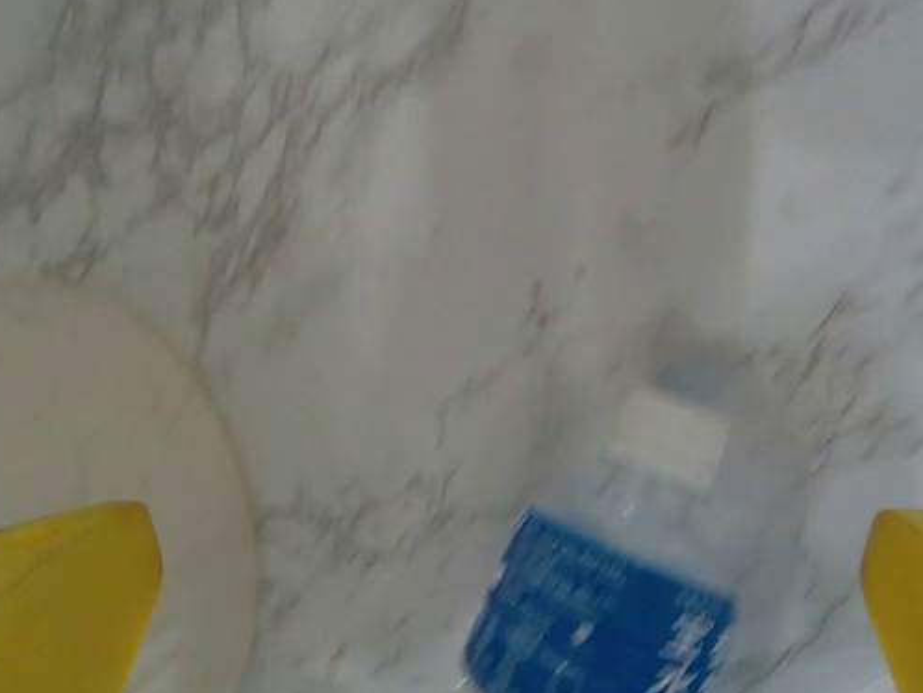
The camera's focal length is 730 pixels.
Q1. If arms enter from the left and right edges of the photo and the nearer arm always does the grasp, should the right arm take the white cap located at [670, 434]?
A1. yes

Q2. Which of the image's two halves, right or left, should you print if you want the bottle located at [645, 577] out of the print?
A2. left

